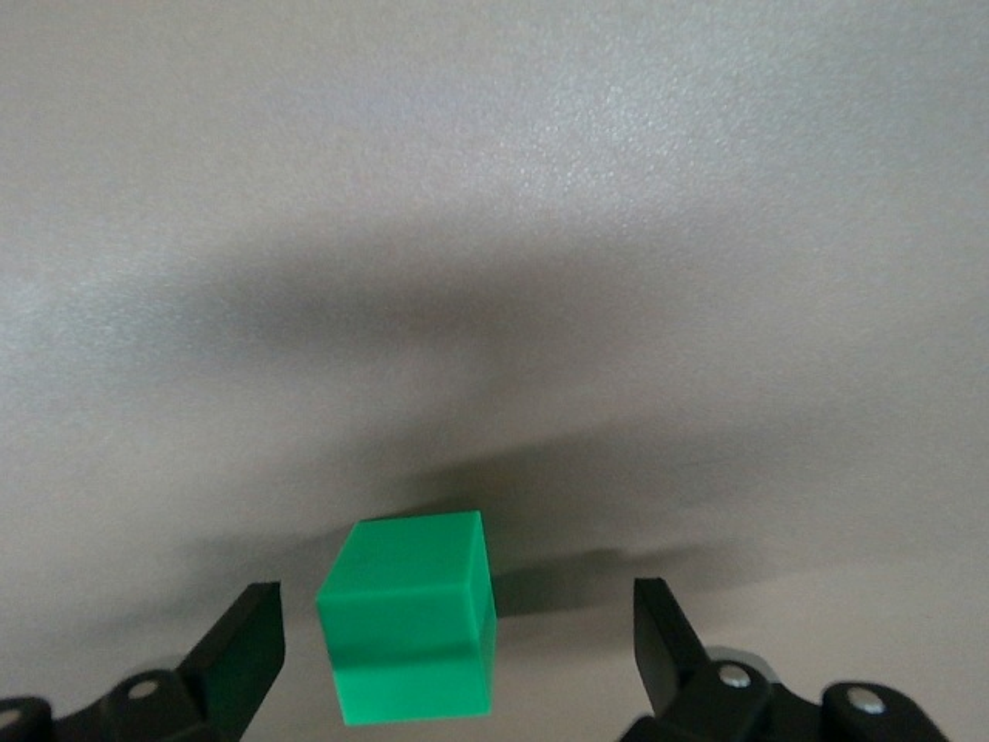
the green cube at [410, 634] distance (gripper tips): 3 centimetres
